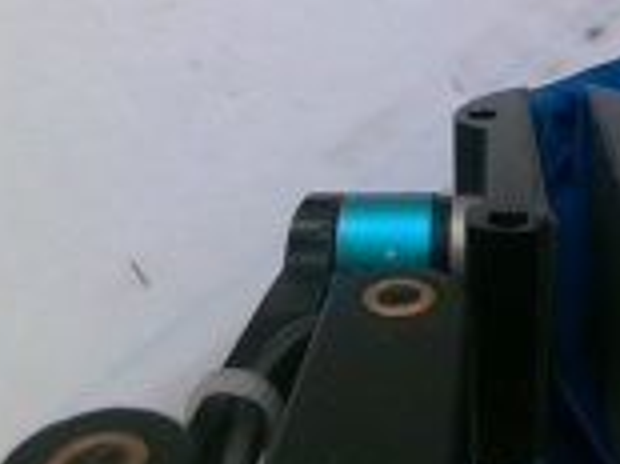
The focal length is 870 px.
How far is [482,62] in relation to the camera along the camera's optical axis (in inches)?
6.44

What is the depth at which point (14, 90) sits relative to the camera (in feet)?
0.587

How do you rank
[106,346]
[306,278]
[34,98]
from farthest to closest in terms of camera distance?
[34,98]
[106,346]
[306,278]

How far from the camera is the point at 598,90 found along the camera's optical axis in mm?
112

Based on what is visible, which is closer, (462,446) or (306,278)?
(462,446)

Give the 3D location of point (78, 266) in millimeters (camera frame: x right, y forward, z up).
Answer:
(-38, 159, -5)

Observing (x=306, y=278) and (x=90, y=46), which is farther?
(x=90, y=46)

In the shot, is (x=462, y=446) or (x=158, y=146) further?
(x=158, y=146)

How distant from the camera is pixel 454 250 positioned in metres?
0.086

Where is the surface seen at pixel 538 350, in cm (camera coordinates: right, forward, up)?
(2.3, 8.5, -1.2)

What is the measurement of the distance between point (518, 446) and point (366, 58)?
0.323 ft

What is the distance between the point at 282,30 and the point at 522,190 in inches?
3.91

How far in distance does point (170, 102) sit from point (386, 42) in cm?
4.3

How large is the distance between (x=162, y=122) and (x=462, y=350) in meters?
0.113

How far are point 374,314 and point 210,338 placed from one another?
0.261ft

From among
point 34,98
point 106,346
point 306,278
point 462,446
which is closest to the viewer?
point 462,446

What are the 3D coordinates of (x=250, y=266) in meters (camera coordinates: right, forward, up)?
(-0.009, 0.153, -0.006)

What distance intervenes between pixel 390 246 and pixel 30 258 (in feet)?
0.301

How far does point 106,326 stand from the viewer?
154 mm

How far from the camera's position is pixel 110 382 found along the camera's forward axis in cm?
14.9

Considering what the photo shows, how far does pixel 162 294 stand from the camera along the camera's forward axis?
0.154m

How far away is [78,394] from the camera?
14.9cm

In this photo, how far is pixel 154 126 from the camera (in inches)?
6.68
